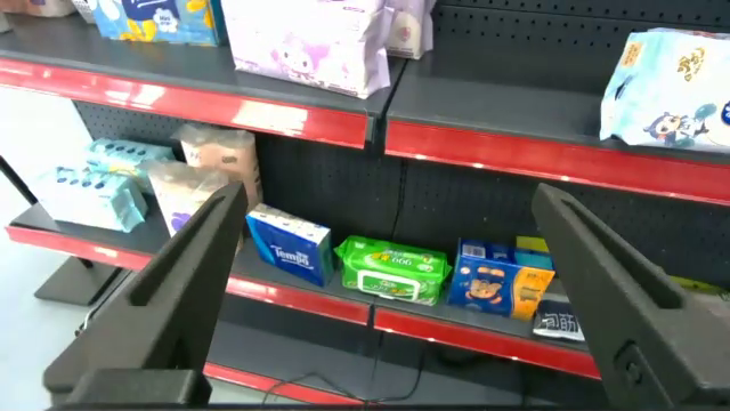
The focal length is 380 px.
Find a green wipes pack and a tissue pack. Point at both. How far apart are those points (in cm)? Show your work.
Green wipes pack: at (396, 272), depth ≈ 63.7 cm
Tissue pack: at (92, 199), depth ≈ 73.6 cm
Difference in the image plane ≈ 59.9 cm
Depth difference = 73.6 - 63.7 = 9.9 cm
Total distance = √(difference in the image plane² + depth difference²) = √(59.9² + 9.9²) = 60.7 cm
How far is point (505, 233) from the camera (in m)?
0.834
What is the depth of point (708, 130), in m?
0.361
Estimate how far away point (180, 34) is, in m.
0.564
